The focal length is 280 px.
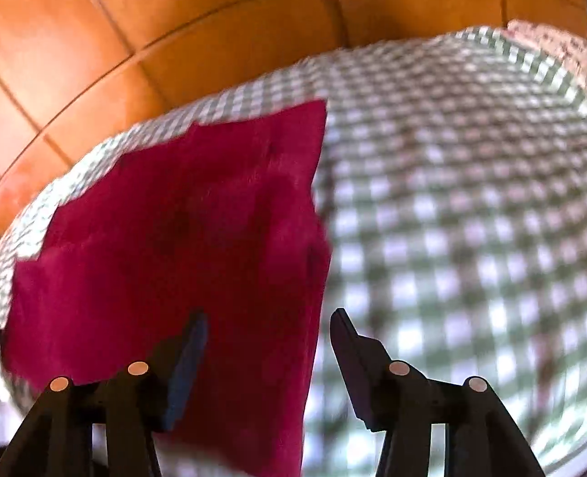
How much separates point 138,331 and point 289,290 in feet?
0.371

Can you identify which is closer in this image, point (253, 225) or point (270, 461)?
point (270, 461)

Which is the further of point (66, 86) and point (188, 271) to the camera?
point (66, 86)

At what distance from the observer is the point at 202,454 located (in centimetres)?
11.8

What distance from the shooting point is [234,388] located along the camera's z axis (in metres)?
0.136

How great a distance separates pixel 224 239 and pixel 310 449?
14.9 cm

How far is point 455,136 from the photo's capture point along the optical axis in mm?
217

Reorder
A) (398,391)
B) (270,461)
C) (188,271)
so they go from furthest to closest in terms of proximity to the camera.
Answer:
(188,271) → (270,461) → (398,391)

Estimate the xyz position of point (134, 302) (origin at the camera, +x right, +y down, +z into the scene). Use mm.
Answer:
(-120, 49, 183)

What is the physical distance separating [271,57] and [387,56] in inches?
8.90

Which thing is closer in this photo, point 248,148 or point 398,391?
point 398,391

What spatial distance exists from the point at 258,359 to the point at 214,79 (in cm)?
52.4

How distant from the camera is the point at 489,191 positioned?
17.2cm

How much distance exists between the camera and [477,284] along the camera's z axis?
0.139m

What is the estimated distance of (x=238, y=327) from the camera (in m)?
0.156

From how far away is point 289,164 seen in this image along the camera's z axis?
224mm

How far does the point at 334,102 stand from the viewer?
290mm

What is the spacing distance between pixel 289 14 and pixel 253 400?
54.3 cm

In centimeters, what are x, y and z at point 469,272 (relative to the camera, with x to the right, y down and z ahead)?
(10.8, 2.0, 14.5)

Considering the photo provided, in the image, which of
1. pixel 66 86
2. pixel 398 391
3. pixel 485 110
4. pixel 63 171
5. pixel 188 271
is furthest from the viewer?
pixel 63 171

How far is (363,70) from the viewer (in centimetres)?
32.5

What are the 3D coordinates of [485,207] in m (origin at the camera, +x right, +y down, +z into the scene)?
(0.139, -0.023, 0.166)

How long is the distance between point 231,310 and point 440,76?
0.361 meters
